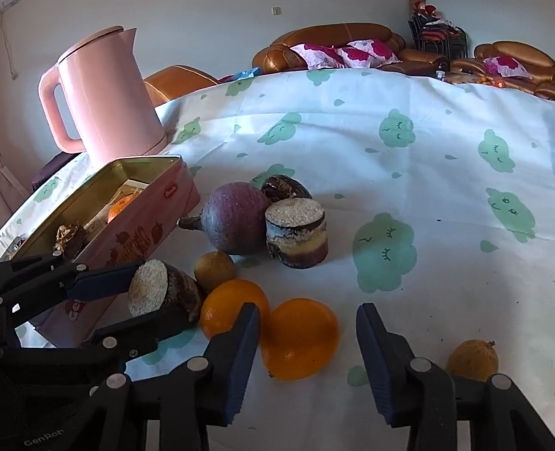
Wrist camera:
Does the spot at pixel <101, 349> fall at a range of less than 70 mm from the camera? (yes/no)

no

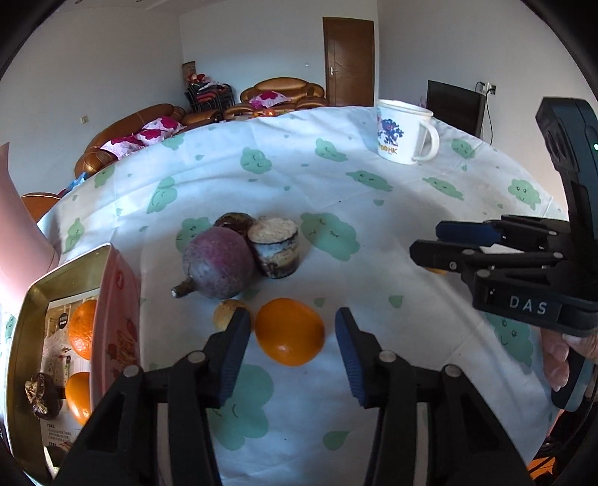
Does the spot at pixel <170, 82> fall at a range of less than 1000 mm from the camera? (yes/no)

no

